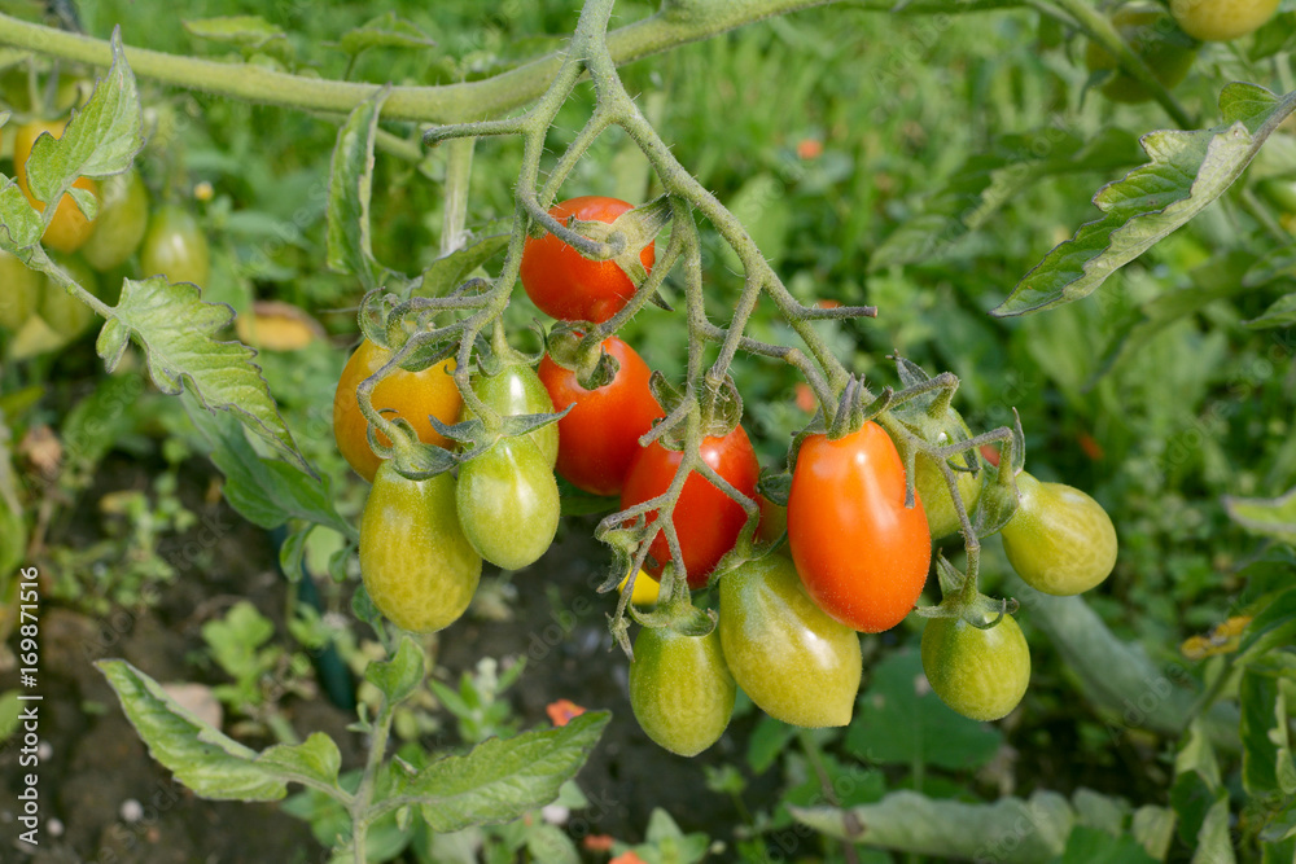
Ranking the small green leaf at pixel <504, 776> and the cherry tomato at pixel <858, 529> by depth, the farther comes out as the small green leaf.
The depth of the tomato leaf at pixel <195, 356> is 0.336 m.
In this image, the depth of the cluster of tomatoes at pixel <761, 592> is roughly 0.314 m.
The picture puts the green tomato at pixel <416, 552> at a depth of 0.315 m.
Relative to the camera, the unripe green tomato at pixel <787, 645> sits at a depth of 0.311 m.
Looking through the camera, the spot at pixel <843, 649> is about 0.318 m away.
